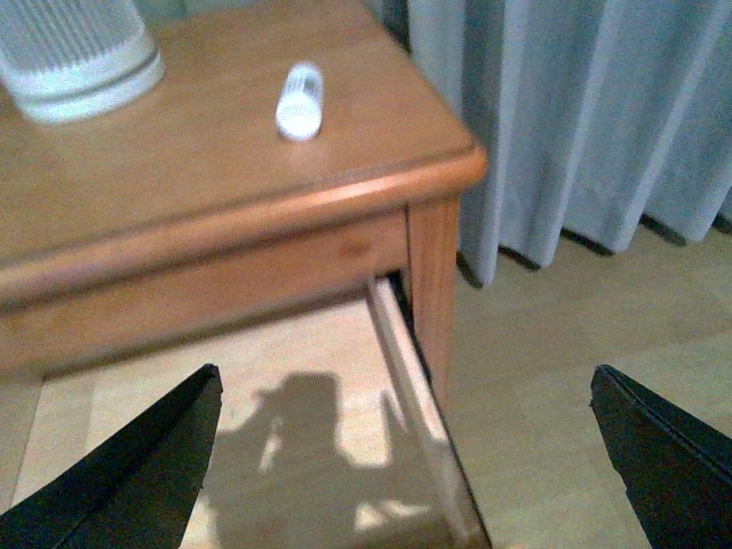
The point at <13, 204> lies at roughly 296 mm from the camera.
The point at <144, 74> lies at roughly 397 mm from the camera.
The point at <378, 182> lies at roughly 276 mm from the camera.
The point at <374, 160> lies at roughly 282 mm from the camera.
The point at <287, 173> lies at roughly 282 mm from the camera.
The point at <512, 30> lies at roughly 528 mm from the camera.
